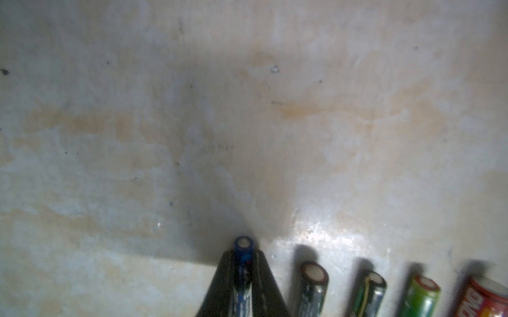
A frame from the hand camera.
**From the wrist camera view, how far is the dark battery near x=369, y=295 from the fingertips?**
6.2 centimetres

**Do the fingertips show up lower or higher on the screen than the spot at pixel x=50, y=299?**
Higher

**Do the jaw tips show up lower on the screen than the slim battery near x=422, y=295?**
No

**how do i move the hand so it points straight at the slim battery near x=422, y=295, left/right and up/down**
Right by 8.7 centimetres and down by 0.8 centimetres

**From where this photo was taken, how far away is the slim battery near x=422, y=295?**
8.8 centimetres

